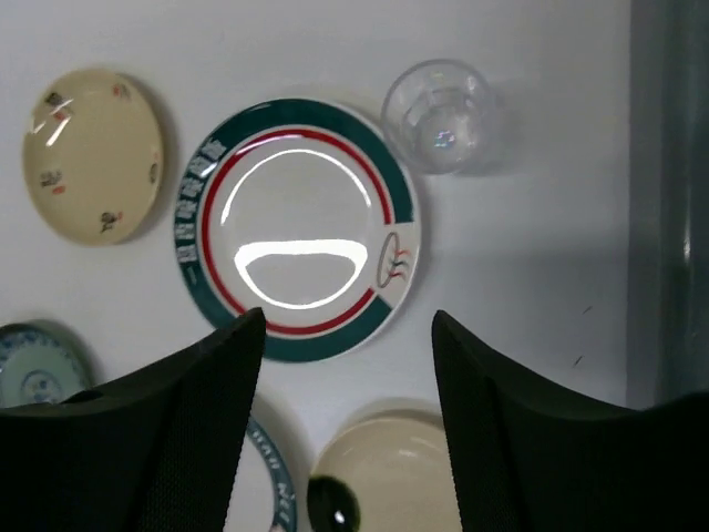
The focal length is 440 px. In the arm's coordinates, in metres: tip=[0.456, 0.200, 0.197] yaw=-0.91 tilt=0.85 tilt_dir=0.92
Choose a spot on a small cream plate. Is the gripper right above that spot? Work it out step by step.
Small cream plate: pixel (382, 477)
Spot straight below the gripper: (426, 276)
Error right in the image ~ -0.032 m
Error up in the image ~ -0.158 m
Image right, in the arm's axes = (cos(yaw), sin(yaw)) = (cos(-0.91), sin(-0.91)) = (0.614, -0.790)
Image up, in the arm's axes = (-sin(yaw), cos(yaw)) = (0.790, 0.614)
Move = error right * image right + error up * image up = -0.032 * (0.614, -0.790) + (-0.158) * (0.790, 0.614) = (-0.144, -0.072) m
New position = tip + move = (0.456, 0.200) + (-0.144, -0.072) = (0.312, 0.128) m
Distance to move = sqrt((-0.144)**2 + (-0.072)**2) = 0.161 m
Lined up (within 0.02 m)? 0.161 >= 0.02, so no
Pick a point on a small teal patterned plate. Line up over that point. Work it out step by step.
Small teal patterned plate: pixel (40, 370)
Spot straight below the gripper: (426, 276)
Error right in the image ~ -0.376 m
Error up in the image ~ -0.102 m
Image right, in the arm's axes = (cos(yaw), sin(yaw)) = (cos(-0.91), sin(-0.91)) = (0.614, -0.790)
Image up, in the arm's axes = (-sin(yaw), cos(yaw)) = (0.790, 0.614)
Move = error right * image right + error up * image up = -0.376 * (0.614, -0.790) + (-0.102) * (0.790, 0.614) = (-0.311, 0.234) m
New position = tip + move = (0.456, 0.200) + (-0.311, 0.234) = (0.145, 0.434) m
Distance to move = sqrt((-0.311)**2 + 0.234**2) = 0.389 m
Lined up before the move (within 0.02 m)? 0.389 >= 0.02, so no
